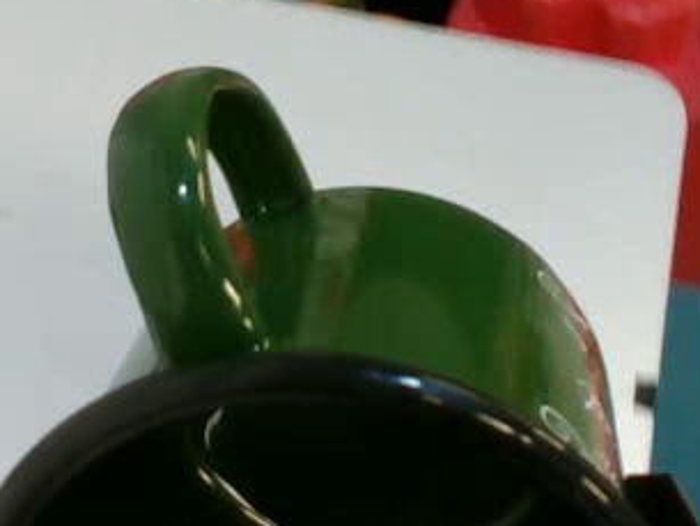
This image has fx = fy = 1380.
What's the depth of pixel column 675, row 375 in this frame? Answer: Maybe 1002 millimeters.
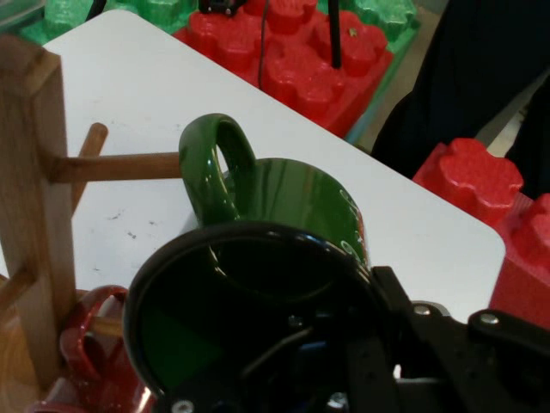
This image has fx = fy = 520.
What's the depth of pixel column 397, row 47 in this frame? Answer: Maybe 1018 millimeters.
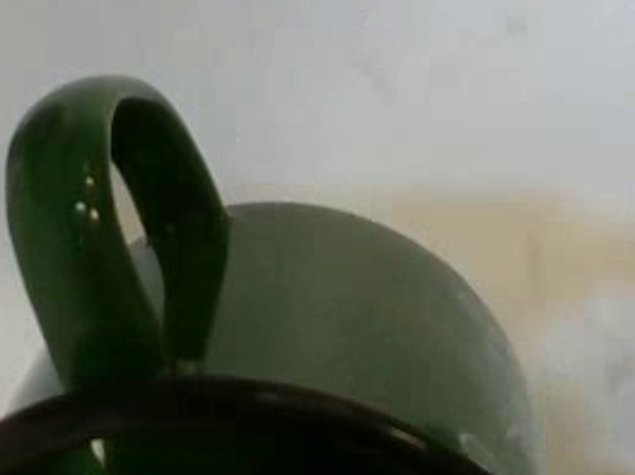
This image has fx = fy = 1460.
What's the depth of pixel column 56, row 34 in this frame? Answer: Maybe 328 millimeters.
